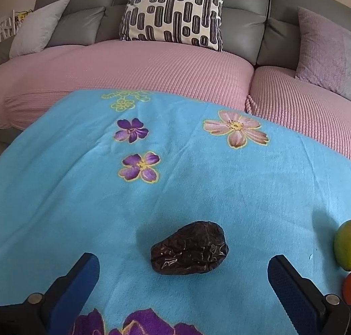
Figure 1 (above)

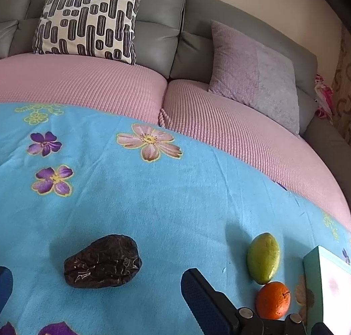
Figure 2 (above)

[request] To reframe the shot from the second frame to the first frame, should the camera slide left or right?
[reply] left
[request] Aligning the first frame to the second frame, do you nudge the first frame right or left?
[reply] left
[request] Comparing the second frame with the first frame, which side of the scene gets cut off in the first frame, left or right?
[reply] right
